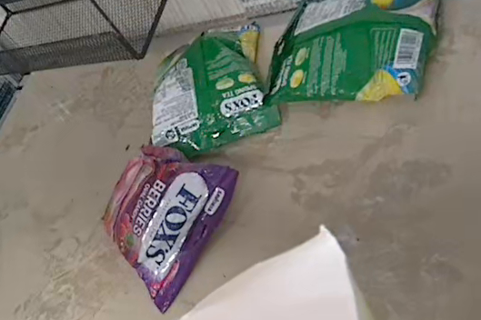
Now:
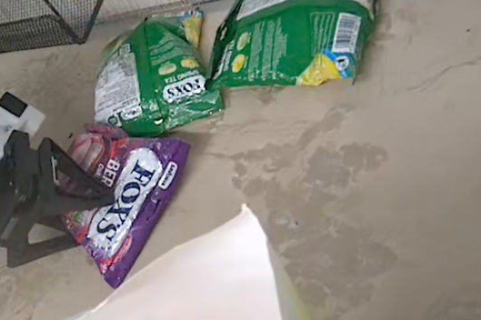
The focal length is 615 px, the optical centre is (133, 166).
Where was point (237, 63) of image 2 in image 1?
[296, 78]
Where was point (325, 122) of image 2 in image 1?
[387, 138]
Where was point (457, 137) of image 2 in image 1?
out of view
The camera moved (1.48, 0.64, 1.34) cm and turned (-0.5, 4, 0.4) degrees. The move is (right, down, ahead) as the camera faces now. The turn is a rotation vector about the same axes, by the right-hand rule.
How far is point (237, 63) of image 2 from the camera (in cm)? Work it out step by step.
Same point in image 1: (296, 78)
Lens distortion: small, but non-square pixels can throw off triangulation
Depth by eye ≈ 57.5 cm
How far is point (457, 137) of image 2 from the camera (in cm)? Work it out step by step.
Same point in image 1: out of view, so can't triangulate
Depth by eye ≈ 44.6 cm
